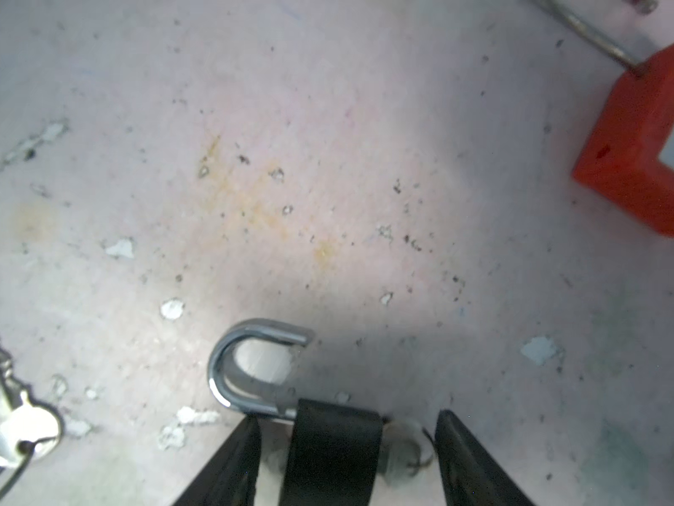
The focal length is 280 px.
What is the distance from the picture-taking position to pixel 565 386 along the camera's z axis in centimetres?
10.3

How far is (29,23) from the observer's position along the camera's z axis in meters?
0.09

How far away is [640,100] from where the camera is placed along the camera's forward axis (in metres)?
0.09

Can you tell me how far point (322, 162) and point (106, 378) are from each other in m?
0.10

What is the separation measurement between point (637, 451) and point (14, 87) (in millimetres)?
246

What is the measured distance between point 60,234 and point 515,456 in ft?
0.56

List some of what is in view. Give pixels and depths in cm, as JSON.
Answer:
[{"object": "black padlock", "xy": [332, 451], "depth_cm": 8.7}]

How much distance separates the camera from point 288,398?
97mm

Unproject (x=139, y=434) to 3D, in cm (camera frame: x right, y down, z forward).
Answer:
(-6.5, 5.7, 9.4)

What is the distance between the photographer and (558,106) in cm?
9.9

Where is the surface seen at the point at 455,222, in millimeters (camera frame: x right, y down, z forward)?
(41, -9, 98)

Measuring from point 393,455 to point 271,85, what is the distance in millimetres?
124

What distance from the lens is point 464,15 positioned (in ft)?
0.31

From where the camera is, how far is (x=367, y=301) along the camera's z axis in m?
0.10

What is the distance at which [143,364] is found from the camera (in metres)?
0.09
